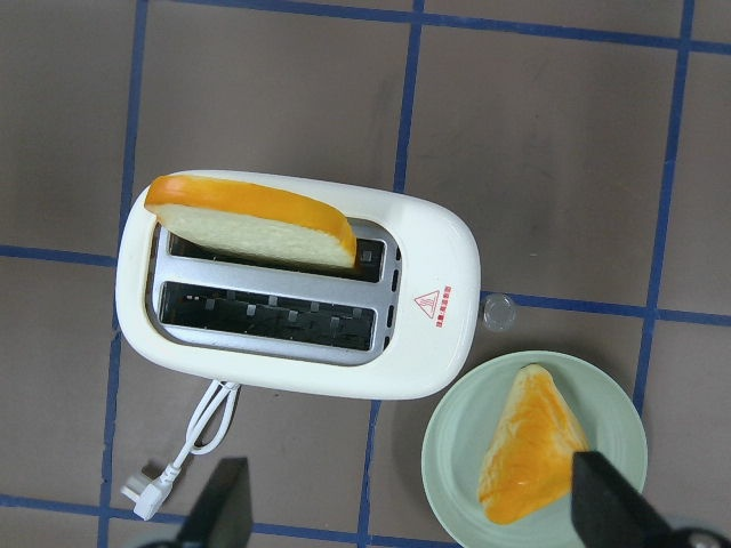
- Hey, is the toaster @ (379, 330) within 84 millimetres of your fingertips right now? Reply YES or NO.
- NO.
